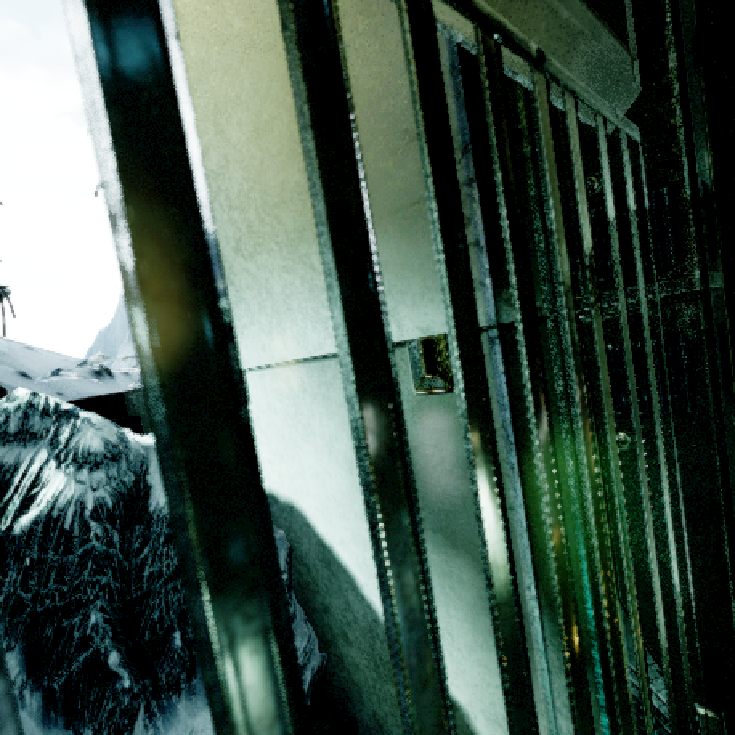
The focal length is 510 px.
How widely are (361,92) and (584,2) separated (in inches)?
33.5

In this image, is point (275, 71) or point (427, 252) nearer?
point (427, 252)

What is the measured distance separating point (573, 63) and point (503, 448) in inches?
36.5

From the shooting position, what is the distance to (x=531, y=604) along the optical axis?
1469mm

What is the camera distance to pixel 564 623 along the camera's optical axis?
0.64 meters

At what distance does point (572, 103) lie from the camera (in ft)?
2.75

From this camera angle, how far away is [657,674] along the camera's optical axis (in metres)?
1.27

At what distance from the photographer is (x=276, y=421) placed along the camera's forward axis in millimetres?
2101

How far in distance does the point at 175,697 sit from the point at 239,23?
7.98ft

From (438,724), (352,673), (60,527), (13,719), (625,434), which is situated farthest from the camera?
(352,673)

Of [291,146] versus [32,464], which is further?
[291,146]

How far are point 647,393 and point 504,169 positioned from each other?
819 millimetres

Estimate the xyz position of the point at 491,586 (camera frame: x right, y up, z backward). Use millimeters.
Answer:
(126, -224, -513)

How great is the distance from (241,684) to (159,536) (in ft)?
5.10

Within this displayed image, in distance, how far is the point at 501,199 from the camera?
62 cm

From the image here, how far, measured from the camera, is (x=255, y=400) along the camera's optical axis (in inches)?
85.5

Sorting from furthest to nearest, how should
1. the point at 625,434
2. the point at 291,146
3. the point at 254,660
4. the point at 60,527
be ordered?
the point at 291,146
the point at 60,527
the point at 625,434
the point at 254,660

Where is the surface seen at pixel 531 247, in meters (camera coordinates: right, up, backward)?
(0.42, 0.30, -1.35)

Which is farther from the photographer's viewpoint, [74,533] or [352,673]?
[352,673]

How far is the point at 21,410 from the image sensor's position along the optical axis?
61.3 inches

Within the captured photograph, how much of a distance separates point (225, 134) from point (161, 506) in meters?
1.43

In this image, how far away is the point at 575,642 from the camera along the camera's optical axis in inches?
25.9

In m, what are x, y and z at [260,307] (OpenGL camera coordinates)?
(-0.43, 0.24, -2.06)
